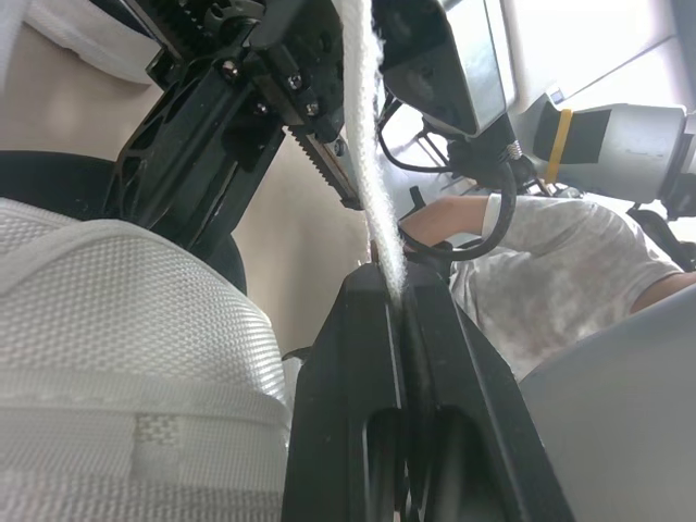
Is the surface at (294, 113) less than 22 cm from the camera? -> Yep.
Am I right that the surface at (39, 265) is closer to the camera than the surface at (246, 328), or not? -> Yep.
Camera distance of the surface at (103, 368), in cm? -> 7.3 cm.
